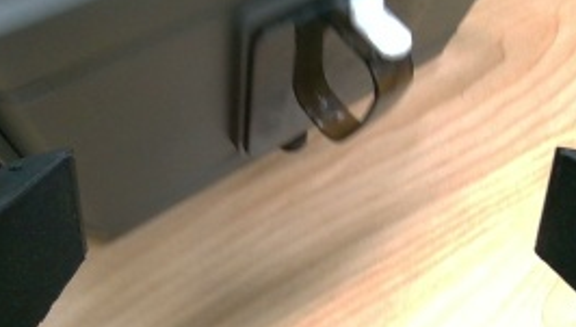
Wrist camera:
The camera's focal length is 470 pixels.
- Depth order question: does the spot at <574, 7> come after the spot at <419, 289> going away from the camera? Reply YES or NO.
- YES
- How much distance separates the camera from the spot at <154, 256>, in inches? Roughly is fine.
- 8 in
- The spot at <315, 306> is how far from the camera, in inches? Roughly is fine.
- 8 in
